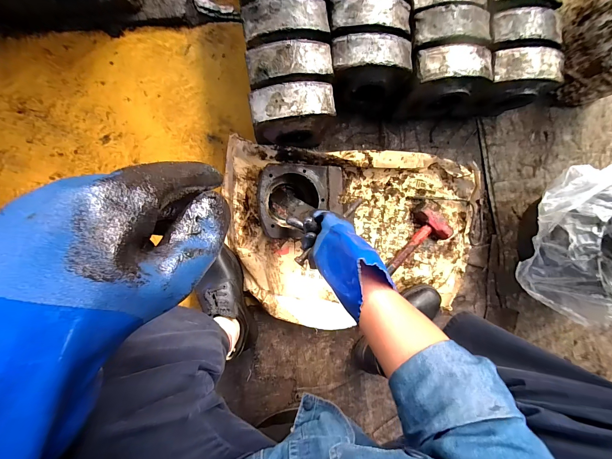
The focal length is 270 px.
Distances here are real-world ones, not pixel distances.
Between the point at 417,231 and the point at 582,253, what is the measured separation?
1.039 ft

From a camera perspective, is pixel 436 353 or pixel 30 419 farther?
pixel 436 353

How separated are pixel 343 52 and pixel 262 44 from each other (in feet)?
0.478

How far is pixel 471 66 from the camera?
510 mm

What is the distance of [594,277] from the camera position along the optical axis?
0.547m

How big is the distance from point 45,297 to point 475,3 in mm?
745

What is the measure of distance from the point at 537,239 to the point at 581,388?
409mm

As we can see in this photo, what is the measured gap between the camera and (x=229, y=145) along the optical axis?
23.94 inches

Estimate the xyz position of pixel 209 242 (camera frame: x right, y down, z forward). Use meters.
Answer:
(-0.060, 0.008, 0.165)

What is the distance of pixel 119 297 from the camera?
0.398 feet

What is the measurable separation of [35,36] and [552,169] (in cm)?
124.2

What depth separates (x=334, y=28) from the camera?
494 millimetres

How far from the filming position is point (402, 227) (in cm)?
68.6

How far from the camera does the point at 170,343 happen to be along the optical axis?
0.994 feet

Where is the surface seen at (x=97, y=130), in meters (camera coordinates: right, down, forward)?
(-0.456, -0.217, 0.587)

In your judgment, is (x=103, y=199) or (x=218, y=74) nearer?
(x=103, y=199)

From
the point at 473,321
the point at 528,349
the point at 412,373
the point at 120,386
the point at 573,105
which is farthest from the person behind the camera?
the point at 573,105

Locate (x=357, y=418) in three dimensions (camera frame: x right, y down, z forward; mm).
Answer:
(131, 484, 686)

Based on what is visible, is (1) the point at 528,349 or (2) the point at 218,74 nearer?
(1) the point at 528,349

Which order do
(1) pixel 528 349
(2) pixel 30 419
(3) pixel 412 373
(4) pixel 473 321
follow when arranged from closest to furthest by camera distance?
(2) pixel 30 419
(3) pixel 412 373
(1) pixel 528 349
(4) pixel 473 321

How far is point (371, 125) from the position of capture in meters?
0.667

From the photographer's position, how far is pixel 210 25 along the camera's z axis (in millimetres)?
602

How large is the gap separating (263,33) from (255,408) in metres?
0.807
